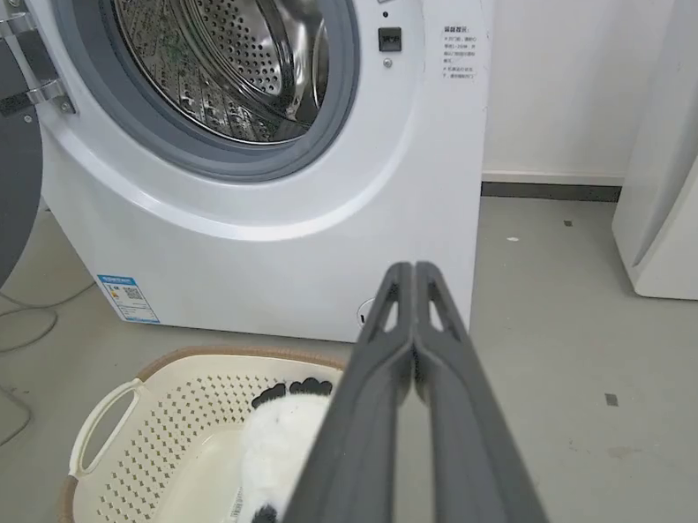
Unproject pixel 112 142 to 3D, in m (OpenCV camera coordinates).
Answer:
(-0.301, -0.154, 0.589)

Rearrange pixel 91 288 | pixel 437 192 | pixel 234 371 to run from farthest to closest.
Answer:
pixel 91 288 > pixel 234 371 > pixel 437 192

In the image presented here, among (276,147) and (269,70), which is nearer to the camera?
(276,147)

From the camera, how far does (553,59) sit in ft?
2.64

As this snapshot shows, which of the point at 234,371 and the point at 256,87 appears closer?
the point at 234,371

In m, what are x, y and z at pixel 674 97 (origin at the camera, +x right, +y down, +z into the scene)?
(0.480, -0.244, 0.573)

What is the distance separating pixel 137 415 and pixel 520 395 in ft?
1.69

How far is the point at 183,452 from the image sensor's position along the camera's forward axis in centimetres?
61.7

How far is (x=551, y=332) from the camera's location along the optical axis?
709 millimetres

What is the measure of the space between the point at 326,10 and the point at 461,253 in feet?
1.02

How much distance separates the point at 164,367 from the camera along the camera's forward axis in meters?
0.57

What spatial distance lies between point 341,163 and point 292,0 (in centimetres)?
43.0

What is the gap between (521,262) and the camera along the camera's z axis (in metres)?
0.85

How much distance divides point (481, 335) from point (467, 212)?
0.31 metres

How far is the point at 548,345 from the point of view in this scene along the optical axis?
2.265 ft

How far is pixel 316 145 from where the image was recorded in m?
0.51

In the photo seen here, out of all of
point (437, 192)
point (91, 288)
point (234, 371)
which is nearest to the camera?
point (437, 192)

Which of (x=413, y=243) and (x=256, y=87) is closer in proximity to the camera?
(x=413, y=243)

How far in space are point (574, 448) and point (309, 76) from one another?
778 millimetres

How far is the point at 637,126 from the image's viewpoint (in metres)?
0.84

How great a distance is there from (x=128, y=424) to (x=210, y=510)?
15.1 centimetres

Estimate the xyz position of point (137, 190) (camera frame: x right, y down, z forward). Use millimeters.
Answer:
(-286, -98, 625)

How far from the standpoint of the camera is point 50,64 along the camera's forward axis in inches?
21.04
